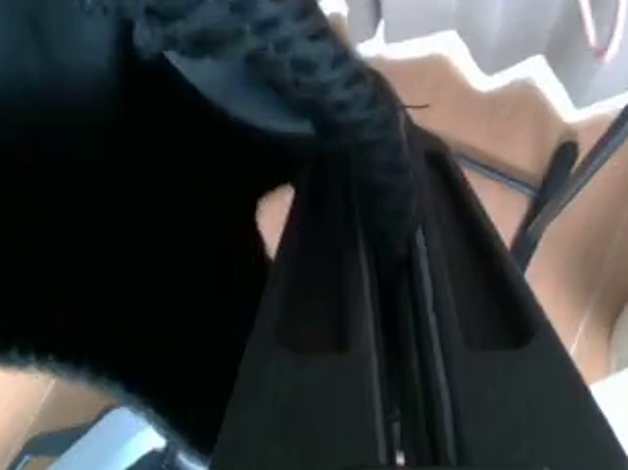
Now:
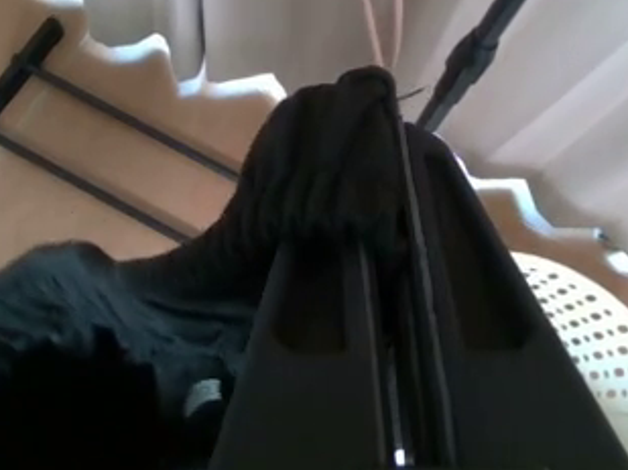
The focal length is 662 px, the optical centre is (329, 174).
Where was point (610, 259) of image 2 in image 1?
out of view
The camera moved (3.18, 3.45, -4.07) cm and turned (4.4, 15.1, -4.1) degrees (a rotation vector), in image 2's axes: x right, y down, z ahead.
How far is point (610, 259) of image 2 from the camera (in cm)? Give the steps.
Match in image 1: out of view, so can't triangulate
Depth ≈ 136.5 cm
